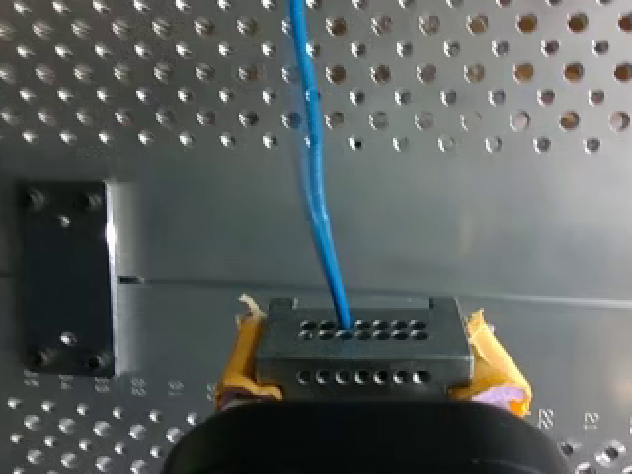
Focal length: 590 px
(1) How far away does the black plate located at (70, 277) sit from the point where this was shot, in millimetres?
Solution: Estimated at 294 mm.
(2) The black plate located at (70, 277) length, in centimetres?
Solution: 9.7 cm end to end.
